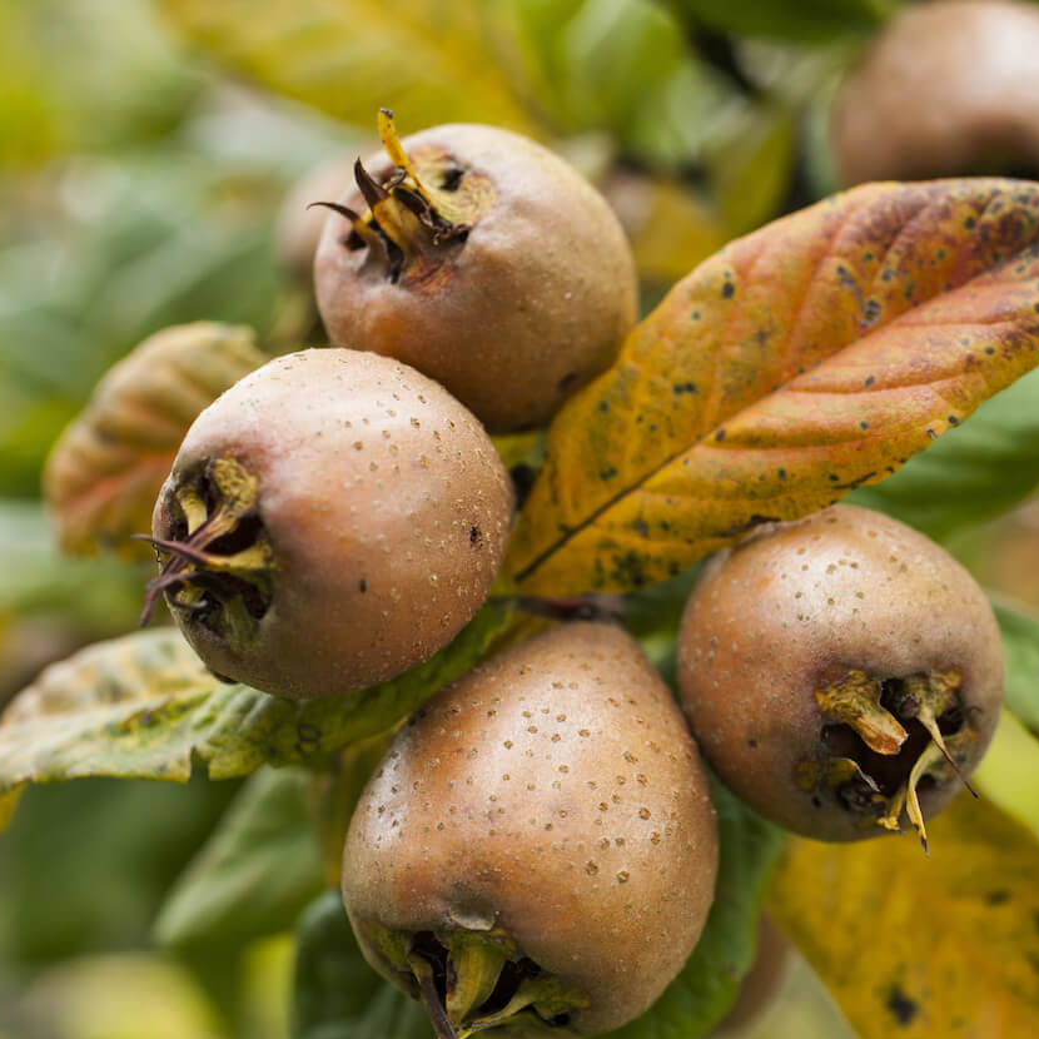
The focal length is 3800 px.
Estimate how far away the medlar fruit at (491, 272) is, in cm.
36.6
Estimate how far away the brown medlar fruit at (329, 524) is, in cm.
34.8
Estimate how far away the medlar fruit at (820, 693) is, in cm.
36.1
